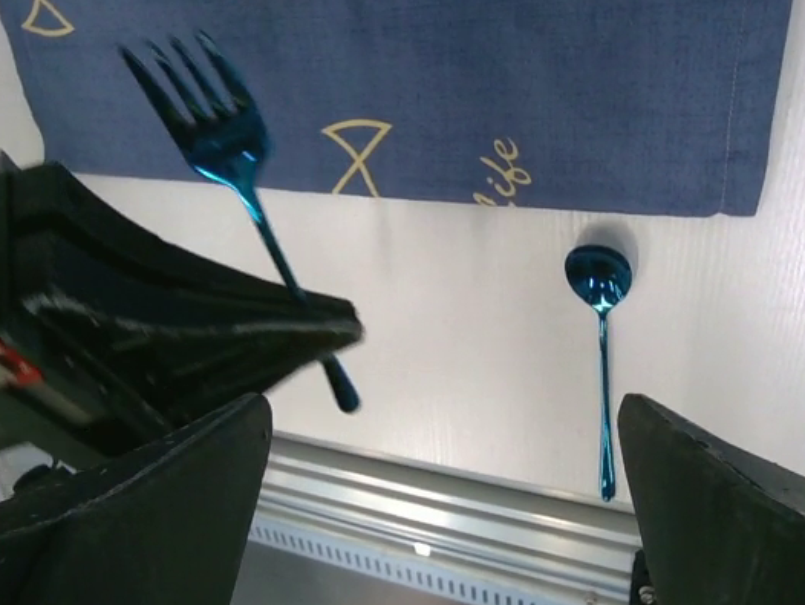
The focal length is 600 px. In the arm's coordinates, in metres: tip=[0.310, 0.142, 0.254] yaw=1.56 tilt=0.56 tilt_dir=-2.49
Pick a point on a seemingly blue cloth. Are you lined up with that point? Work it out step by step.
Seemingly blue cloth: pixel (541, 75)
Going straight down, the gripper lands at: (592, 193)
Gap right in the picture ≈ -0.034 m
Gap up in the picture ≈ 0.063 m
Picture right, in the arm's axes = (cos(yaw), sin(yaw)) = (cos(1.56), sin(1.56)) = (0.011, 1.000)
Picture up, in the arm's axes = (-sin(yaw), cos(yaw)) = (-1.000, 0.011)
Move = gap right × picture right + gap up × picture up = -0.034 × (0.011, 1.000) + 0.063 × (-1.000, 0.011) = (-0.063, -0.033) m
Target = tip + move = (0.310, 0.142) + (-0.063, -0.033) = (0.247, 0.109) m
Length of the move = √((-0.063)² + (-0.033)²) = 0.071 m
Lined up (within 0.02 m)? 0.071 ≥ 0.02, so no
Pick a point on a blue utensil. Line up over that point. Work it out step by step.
Blue utensil: pixel (599, 270)
Going straight down, the gripper lands at: (592, 193)
Gap right in the picture ≈ 0.011 m
Gap up in the picture ≈ -0.040 m
Picture right, in the arm's axes = (cos(yaw), sin(yaw)) = (cos(1.56), sin(1.56)) = (0.011, 1.000)
Picture up, in the arm's axes = (-sin(yaw), cos(yaw)) = (-1.000, 0.011)
Move = gap right × picture right + gap up × picture up = 0.011 × (0.011, 1.000) + (-0.040) × (-1.000, 0.011) = (0.040, 0.011) m
Target = tip + move = (0.310, 0.142) + (0.040, 0.011) = (0.350, 0.153) m
Length of the move = √(0.040² + 0.011²) = 0.041 m
Lined up already (within 0.02 m)? 0.041 ≥ 0.02, so no
